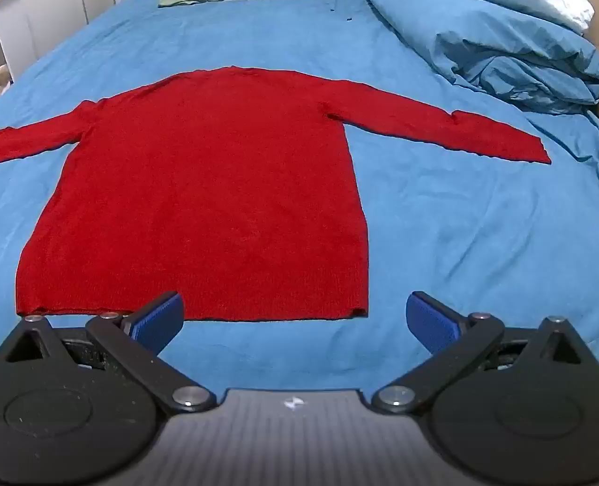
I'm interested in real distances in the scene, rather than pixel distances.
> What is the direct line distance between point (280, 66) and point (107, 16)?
108.0 centimetres
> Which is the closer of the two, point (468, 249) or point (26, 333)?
point (26, 333)
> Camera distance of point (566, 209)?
42.8 centimetres
